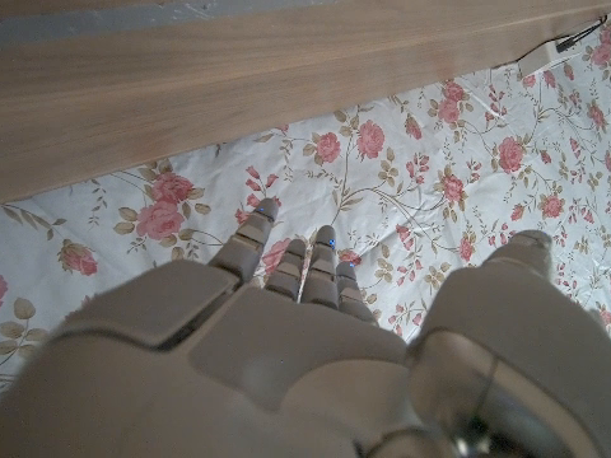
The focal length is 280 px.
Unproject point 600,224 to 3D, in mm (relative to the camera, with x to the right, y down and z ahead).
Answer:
(839, -13, 682)

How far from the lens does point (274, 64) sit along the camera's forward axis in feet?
1.007

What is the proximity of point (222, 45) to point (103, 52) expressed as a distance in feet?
0.266

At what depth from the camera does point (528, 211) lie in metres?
0.629

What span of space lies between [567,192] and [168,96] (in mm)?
904

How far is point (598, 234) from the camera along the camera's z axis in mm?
679

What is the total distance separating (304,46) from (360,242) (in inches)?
13.02

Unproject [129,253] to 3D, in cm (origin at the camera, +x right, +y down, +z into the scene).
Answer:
(-25.1, 3.5, 45.8)

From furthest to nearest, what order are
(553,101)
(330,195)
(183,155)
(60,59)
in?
(553,101)
(330,195)
(183,155)
(60,59)

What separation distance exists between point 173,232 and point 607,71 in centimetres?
117.8

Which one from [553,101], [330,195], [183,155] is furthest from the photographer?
[553,101]

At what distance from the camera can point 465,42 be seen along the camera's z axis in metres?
0.428

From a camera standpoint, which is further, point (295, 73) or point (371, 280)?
point (371, 280)

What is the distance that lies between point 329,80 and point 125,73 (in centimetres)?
23.4

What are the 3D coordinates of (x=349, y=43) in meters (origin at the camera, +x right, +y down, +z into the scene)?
(0.051, -0.190, 0.317)

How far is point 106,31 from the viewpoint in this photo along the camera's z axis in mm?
208

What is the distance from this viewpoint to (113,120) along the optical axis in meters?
0.308

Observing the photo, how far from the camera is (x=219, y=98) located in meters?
0.338

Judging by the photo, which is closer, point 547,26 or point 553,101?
point 547,26

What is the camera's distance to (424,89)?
1.886 feet

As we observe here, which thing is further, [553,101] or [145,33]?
[553,101]

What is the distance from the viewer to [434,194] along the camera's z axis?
1.871 feet

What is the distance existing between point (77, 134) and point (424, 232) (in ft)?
1.773
